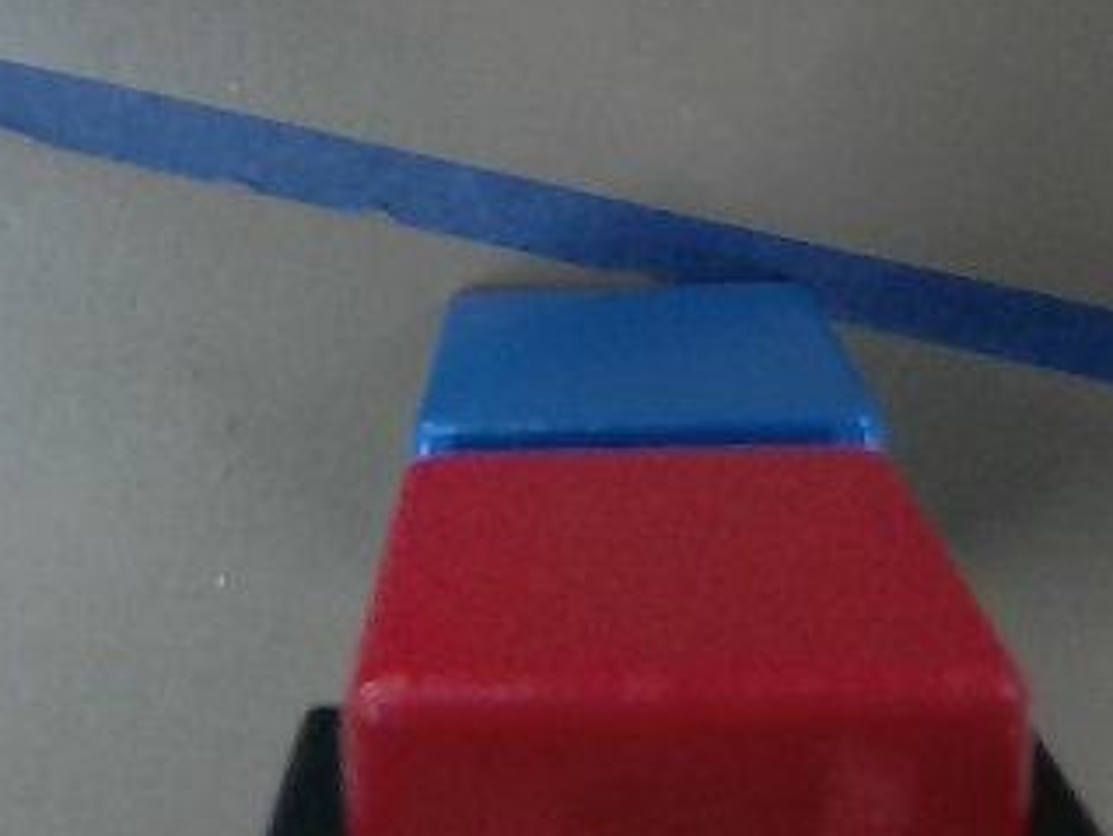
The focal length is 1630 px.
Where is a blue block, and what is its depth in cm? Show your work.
Pixel: (642, 372)
Endpoints: (427, 372), (854, 365)
Span in the image = √((854 - 427)² + (372 - 365)²) = 427 px
Actual span ≈ 4.8 cm
Depth = focal length · actual span / span in the image = 1630 · 4.8 / 427 = 18.3 cm
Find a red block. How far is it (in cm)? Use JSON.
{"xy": [684, 708], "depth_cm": 12.4}
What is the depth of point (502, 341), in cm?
19.4
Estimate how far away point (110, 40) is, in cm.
20.8
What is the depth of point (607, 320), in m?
0.20
